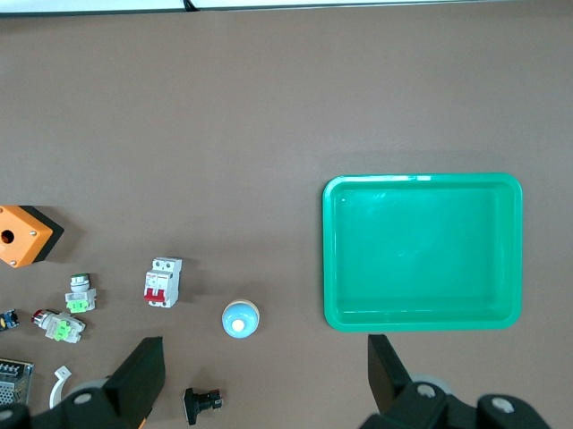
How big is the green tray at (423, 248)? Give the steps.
Actual size ~ 33.3 cm
Edges: (323, 253), (521, 250)
Size in pixels = sqrt((521 - 323)**2 + (253 - 250)**2) = 198 px
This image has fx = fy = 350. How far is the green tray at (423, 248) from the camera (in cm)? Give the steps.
Depth = focal length * actual size / size in pixels = 350 * 33.3 / 198 = 58.9 cm
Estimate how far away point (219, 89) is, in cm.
59.6
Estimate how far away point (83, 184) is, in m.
0.605
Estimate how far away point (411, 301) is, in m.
0.608
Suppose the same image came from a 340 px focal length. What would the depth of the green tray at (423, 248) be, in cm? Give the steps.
Depth = focal length * actual size / size in pixels = 340 * 33.3 / 198 = 57.2 cm
